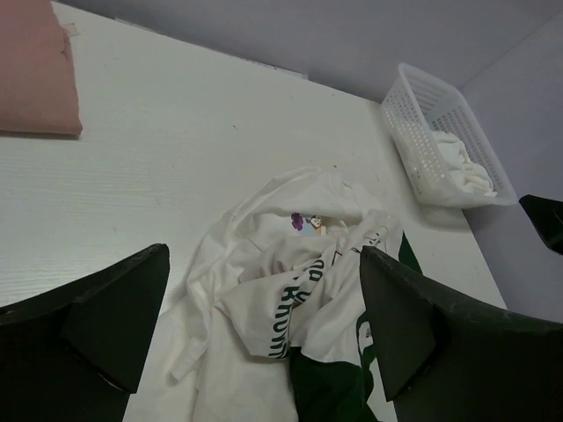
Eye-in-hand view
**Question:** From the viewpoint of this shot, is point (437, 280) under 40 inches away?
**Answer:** yep

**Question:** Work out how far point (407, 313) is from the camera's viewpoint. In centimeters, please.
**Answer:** 9.4 centimeters

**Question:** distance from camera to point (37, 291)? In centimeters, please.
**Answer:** 32.8 centimeters

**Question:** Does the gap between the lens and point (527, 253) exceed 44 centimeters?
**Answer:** yep

